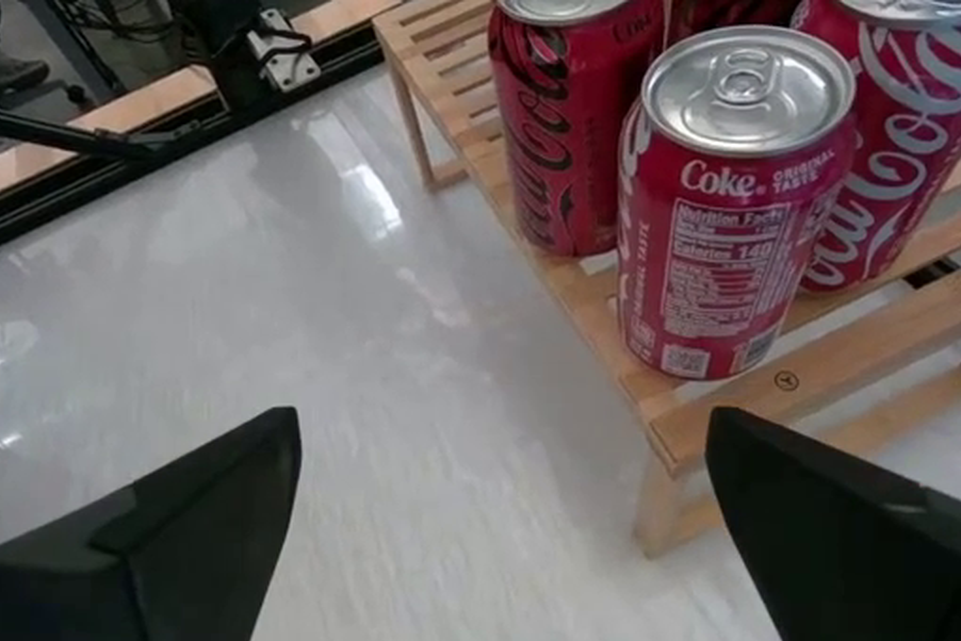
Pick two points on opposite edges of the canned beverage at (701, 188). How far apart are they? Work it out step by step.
Physical size ≈ 6.2 cm
Opposite edges: (620, 154), (814, 236)
Size in pixels = √((814 - 620)² + (236 - 154)²) = 211 px
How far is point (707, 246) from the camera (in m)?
0.180
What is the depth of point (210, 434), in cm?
49.8
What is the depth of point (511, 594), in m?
0.387
